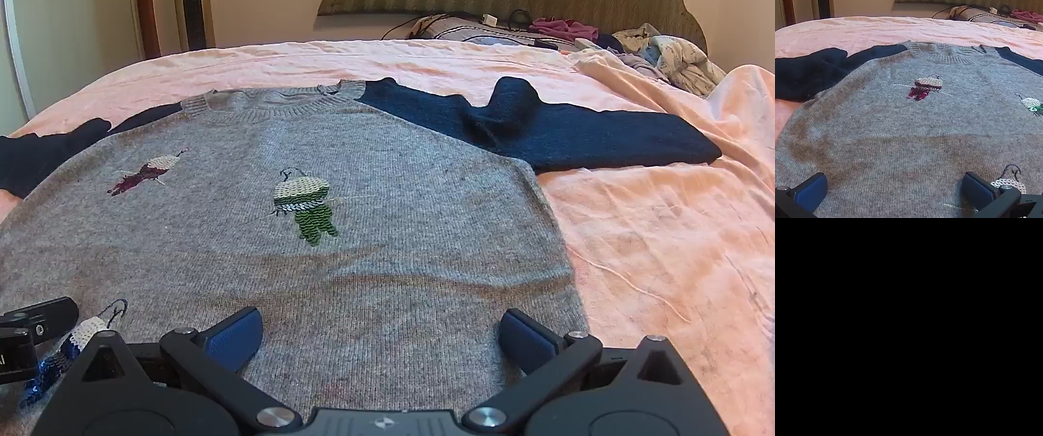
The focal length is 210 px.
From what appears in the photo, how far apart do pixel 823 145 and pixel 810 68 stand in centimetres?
13.5

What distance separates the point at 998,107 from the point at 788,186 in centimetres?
21.9

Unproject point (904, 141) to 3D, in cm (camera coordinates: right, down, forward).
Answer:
(-0.3, 2.6, 17.1)

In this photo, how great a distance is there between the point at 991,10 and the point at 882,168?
51.68 inches

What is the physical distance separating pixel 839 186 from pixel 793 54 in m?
0.324

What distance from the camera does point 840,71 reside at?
0.804 ft

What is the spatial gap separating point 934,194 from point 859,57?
22.5cm

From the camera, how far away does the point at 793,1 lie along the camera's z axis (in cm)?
116.7

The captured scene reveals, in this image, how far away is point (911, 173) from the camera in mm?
144

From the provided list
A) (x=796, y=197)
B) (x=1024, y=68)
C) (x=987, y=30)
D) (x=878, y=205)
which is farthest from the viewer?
(x=987, y=30)

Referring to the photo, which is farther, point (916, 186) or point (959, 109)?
point (959, 109)

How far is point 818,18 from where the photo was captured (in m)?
1.069

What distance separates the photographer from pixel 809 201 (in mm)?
101

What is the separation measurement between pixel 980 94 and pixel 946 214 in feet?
0.543

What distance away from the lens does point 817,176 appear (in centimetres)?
11.7

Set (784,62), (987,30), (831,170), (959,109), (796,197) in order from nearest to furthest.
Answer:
(796,197), (831,170), (959,109), (784,62), (987,30)

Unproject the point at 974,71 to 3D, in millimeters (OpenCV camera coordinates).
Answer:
(97, -56, 297)

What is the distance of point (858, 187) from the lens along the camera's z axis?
13.1 cm

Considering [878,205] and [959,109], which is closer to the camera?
[878,205]

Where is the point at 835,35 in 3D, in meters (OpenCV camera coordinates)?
(-0.172, -0.176, 0.453)

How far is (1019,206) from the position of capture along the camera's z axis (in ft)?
0.261

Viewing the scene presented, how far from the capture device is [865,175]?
140mm

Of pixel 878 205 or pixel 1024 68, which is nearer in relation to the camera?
pixel 878 205
